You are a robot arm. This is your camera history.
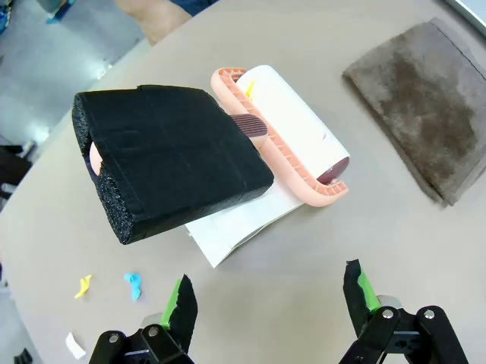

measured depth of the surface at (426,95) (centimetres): 22.0
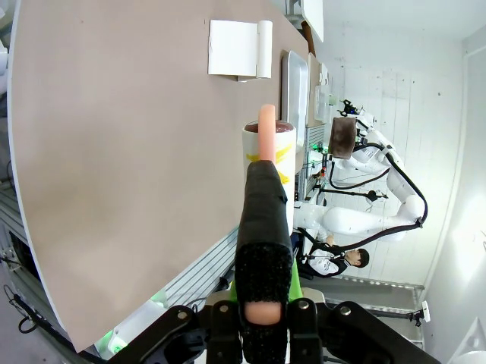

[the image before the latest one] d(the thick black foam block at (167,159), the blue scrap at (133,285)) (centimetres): 19.4
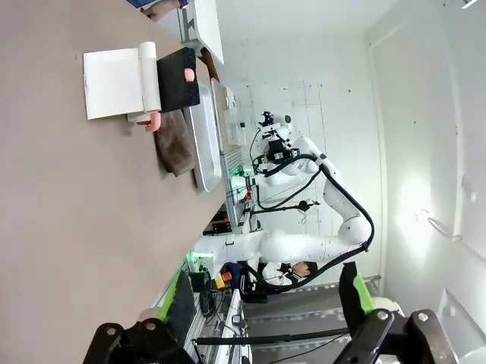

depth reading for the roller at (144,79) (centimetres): 36.4
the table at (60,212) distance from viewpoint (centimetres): 27.7
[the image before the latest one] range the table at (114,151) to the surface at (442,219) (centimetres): 425.7
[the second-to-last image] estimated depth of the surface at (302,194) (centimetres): 231.6
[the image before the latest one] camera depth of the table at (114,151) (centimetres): 29.9
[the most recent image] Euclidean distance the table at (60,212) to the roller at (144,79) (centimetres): 21.8
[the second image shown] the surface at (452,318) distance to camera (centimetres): 240.5
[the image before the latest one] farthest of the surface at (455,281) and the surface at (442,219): surface at (442,219)
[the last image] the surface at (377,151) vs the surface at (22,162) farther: surface at (377,151)
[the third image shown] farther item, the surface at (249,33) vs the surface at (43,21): surface at (249,33)
